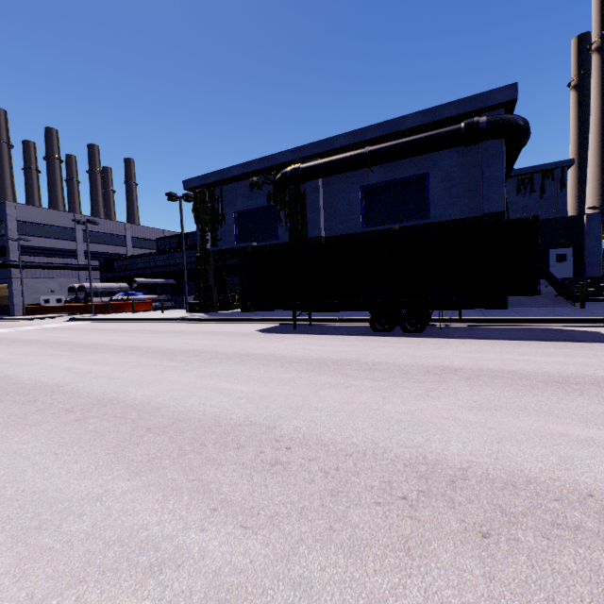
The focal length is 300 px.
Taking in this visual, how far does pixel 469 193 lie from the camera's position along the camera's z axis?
16.1m

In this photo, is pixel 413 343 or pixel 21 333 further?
pixel 21 333

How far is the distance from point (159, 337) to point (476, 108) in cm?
1846

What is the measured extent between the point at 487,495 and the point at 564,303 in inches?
711

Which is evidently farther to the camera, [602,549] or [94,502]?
[94,502]

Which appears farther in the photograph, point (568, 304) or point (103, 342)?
point (568, 304)

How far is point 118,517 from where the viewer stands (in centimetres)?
236

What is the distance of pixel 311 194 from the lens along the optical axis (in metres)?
19.8

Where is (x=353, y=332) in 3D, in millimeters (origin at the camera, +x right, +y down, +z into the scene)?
(1975, 1177, 11594)

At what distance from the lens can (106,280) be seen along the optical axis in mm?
46500

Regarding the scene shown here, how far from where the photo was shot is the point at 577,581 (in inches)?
66.7

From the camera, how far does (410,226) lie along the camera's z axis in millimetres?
17594

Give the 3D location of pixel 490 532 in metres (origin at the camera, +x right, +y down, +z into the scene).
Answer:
(1.28, 1.57, 2.05)

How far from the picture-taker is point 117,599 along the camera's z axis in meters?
1.72

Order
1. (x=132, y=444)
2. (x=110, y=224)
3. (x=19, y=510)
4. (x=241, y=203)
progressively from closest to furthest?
(x=19, y=510) < (x=132, y=444) < (x=241, y=203) < (x=110, y=224)

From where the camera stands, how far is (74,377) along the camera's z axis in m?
6.82

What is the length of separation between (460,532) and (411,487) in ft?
1.69

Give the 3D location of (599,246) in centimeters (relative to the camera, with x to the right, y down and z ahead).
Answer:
(2360, -438, 2394)

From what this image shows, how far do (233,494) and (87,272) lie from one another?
2240 inches

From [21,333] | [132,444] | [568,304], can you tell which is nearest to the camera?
[132,444]

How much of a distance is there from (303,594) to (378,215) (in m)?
18.8

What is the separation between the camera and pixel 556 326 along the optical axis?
10656 mm

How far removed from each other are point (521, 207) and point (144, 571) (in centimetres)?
4982
